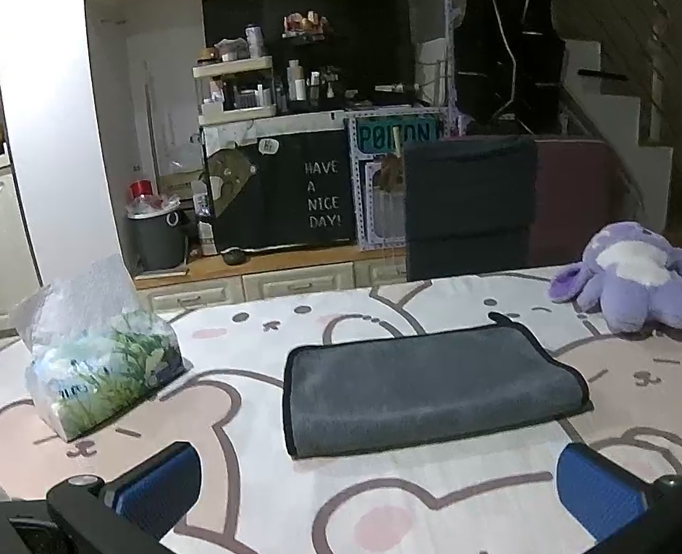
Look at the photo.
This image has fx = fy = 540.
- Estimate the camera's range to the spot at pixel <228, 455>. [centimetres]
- approx. 48.9 cm
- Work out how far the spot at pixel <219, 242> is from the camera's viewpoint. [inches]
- approx. 93.1 in
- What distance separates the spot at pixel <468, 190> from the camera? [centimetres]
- approx. 139.7 cm
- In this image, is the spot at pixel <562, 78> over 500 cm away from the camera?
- nope
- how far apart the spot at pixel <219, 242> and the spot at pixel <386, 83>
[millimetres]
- approx. 1079 mm
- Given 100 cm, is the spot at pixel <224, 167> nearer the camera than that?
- nope
